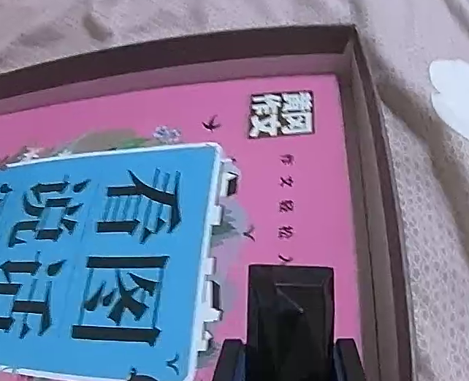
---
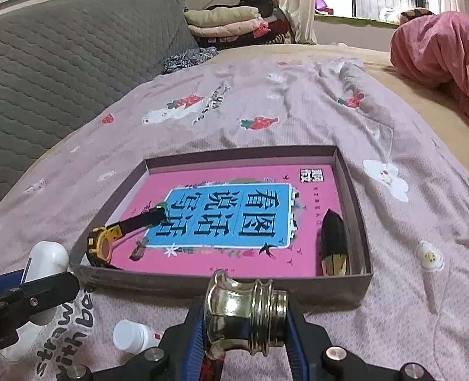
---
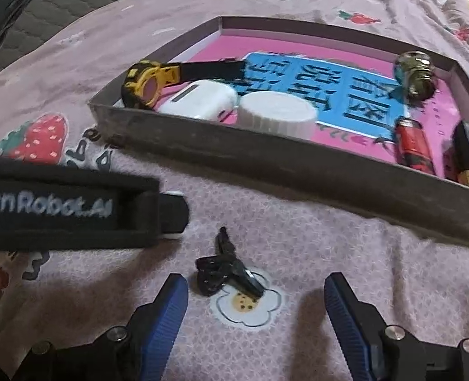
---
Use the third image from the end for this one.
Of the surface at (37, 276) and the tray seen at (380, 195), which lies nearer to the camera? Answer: the tray seen at (380, 195)
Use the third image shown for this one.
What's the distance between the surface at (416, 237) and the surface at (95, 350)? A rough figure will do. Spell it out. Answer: sixteen centimetres
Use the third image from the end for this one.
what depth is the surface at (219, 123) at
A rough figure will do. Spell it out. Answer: twenty-two centimetres
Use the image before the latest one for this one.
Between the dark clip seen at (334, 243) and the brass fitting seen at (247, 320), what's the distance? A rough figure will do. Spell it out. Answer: fifteen centimetres
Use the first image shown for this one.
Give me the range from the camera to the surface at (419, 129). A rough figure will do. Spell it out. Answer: twenty centimetres
